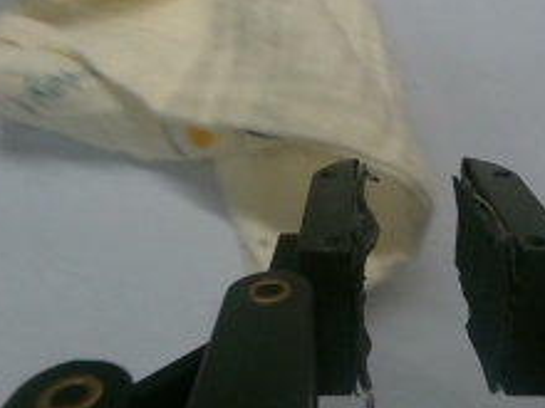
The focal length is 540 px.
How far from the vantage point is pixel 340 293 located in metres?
0.075

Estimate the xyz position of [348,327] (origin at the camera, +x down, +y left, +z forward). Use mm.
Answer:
(17, -11, 75)

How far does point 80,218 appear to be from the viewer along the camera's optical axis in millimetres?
206

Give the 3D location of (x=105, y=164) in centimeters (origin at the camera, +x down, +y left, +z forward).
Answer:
(-1.5, 6.1, 21.5)

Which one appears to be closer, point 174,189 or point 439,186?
point 439,186

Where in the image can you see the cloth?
[214, 35]

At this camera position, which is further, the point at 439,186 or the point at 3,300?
the point at 3,300

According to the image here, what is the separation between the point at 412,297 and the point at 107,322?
0.097 m

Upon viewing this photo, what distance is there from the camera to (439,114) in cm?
18.4

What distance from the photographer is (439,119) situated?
18.3 cm

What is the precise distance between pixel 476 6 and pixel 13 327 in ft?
0.666

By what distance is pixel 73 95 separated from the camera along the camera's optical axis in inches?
7.42

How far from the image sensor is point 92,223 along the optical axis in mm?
204

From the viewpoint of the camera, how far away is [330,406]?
154mm

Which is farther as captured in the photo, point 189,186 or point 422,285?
point 189,186

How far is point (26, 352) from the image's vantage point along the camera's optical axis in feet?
0.617

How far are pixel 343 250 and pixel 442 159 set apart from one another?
0.373 feet

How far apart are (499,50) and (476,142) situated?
0.042m
